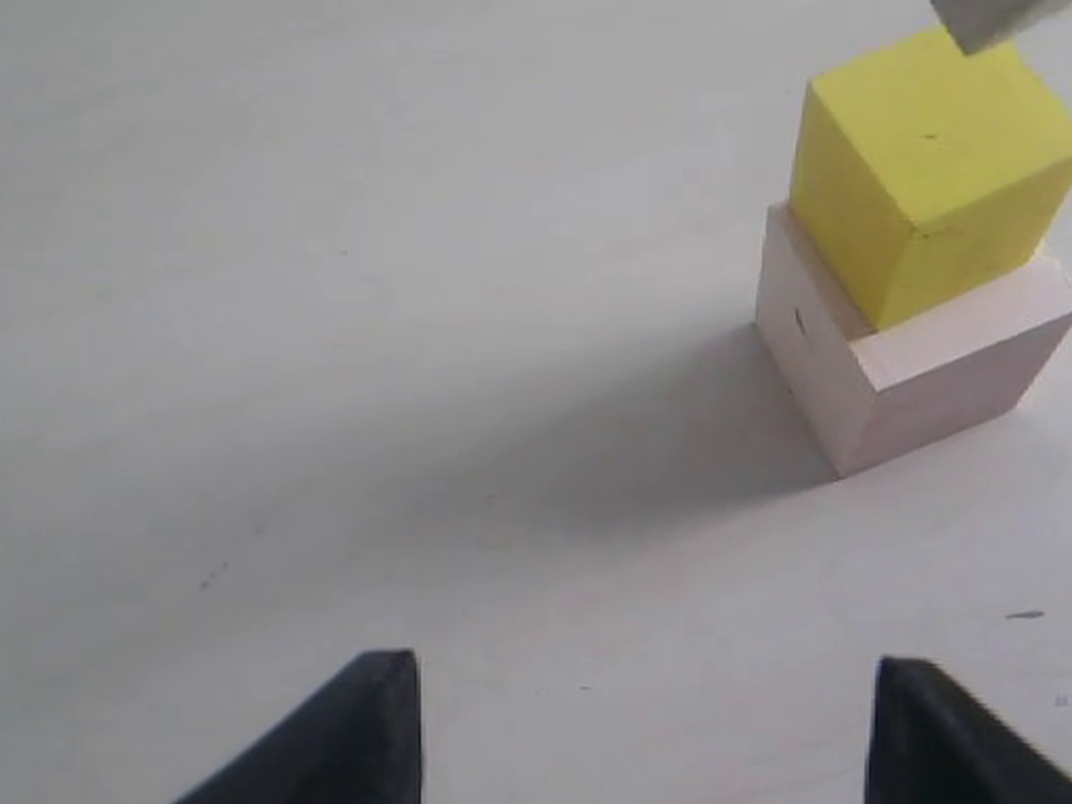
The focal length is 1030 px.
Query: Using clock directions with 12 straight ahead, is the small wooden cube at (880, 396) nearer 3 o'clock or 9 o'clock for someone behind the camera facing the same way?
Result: 3 o'clock
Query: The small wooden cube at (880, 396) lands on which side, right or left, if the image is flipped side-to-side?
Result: left
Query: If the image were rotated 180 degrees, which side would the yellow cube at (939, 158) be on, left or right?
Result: left
